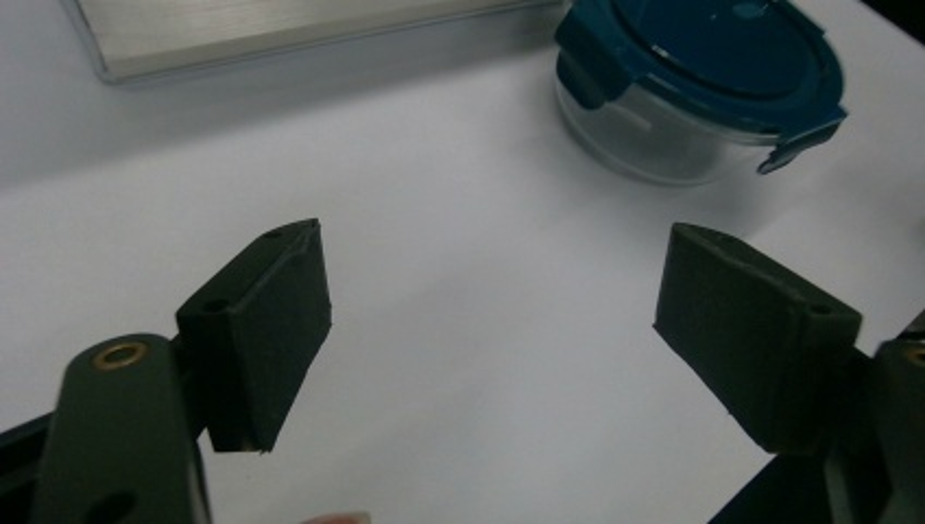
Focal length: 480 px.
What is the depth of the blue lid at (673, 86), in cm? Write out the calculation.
Real size ≈ 14.0 cm
Edges: (566, 86), (841, 86)
Size in the image = 841 − 566 = 275 px
Distance = focal length × real size / size in the image = 480 × 14.0 / 275 = 24.4 cm
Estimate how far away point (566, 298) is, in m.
0.220
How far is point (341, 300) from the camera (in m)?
0.195
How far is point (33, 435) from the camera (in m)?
0.063
